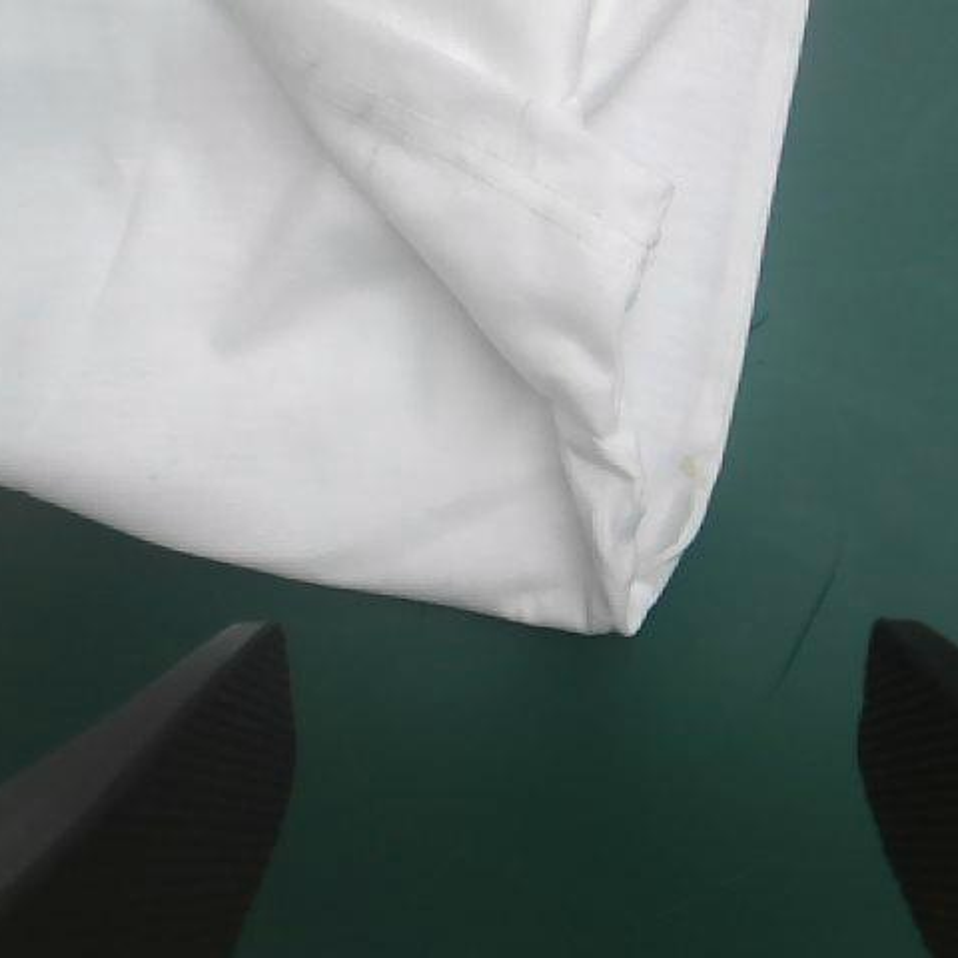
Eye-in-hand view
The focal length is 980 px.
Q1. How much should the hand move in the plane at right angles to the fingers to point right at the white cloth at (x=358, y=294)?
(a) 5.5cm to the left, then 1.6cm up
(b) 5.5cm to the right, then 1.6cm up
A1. (a)

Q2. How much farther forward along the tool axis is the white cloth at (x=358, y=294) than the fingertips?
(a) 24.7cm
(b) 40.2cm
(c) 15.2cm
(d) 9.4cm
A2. (c)

